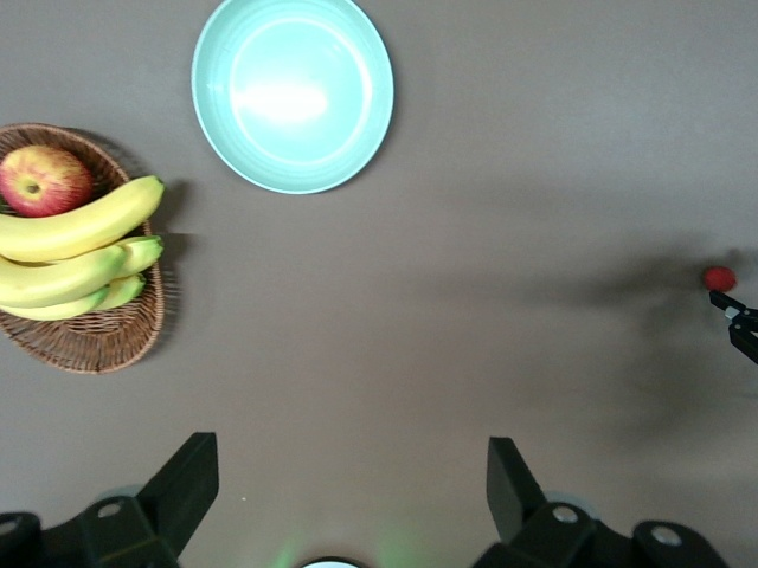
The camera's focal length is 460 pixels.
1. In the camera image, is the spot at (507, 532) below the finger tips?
yes
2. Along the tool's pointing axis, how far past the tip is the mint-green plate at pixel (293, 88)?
0.324 metres
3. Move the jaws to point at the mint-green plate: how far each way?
left: 0.082 metres, then up: 0.240 metres
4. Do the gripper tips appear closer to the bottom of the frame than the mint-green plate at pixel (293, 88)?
yes
